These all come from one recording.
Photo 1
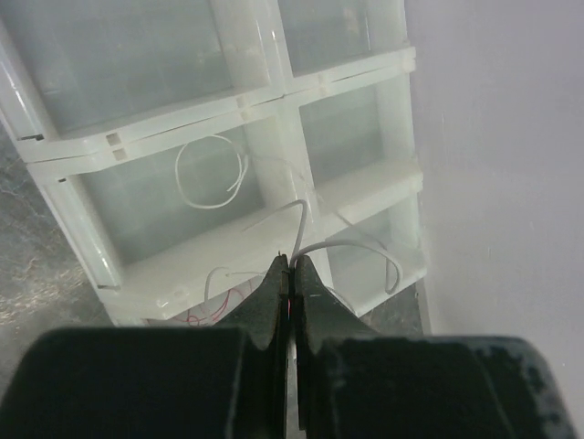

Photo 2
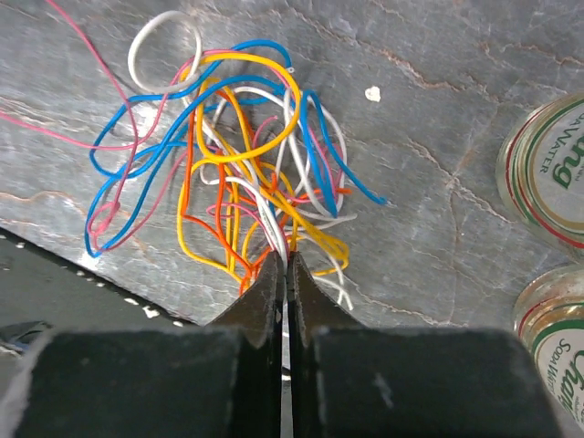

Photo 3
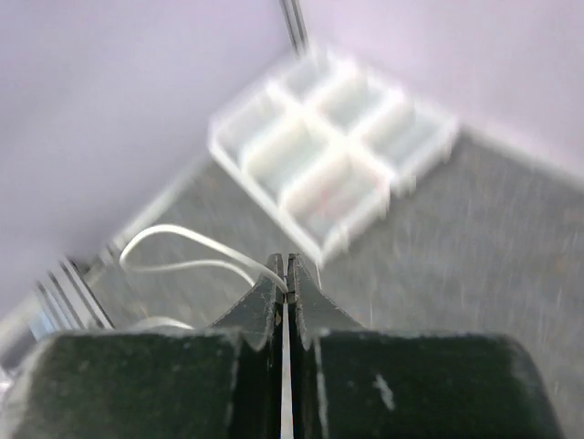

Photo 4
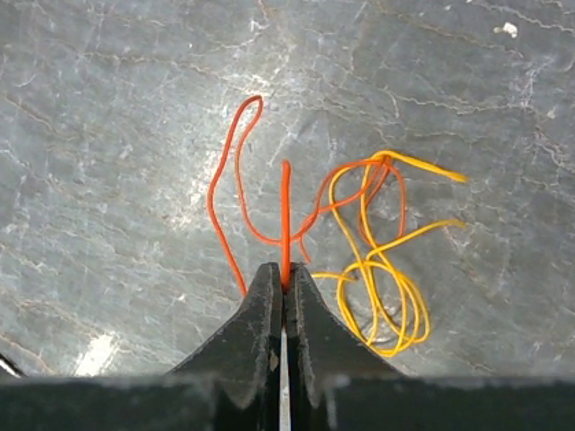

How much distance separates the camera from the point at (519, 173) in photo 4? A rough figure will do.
27 cm
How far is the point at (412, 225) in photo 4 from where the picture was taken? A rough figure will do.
29 cm
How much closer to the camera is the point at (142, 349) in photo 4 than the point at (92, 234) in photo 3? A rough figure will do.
43 cm
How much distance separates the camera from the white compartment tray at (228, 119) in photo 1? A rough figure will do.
25 cm
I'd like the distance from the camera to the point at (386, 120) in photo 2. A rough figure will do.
16 cm
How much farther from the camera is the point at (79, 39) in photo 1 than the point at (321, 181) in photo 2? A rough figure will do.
11 cm
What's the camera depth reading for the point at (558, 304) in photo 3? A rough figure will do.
50 cm
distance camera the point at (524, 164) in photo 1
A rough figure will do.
35 cm
